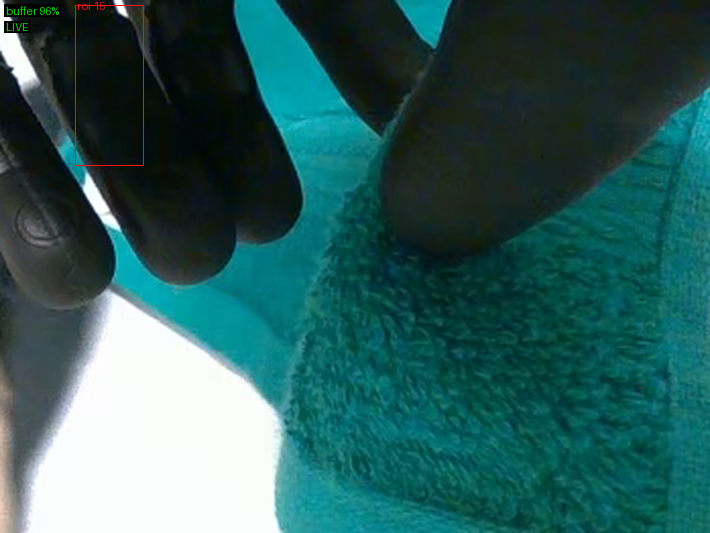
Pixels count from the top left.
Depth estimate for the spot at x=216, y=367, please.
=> 11.5 inches or so.
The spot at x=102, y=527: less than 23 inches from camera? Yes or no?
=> yes
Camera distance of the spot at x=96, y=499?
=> It's 11.3 inches away.
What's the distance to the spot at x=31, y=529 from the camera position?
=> That's 11.3 inches.
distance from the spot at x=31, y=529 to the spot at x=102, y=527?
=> That's roughly 1.2 inches.
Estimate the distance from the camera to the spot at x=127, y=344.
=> Around 12.3 inches.
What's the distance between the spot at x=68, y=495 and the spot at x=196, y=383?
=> Best guess: 2.6 inches.
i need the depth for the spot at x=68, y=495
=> Depth: 11.5 inches.
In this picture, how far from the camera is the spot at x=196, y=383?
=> Approximately 11.6 inches.
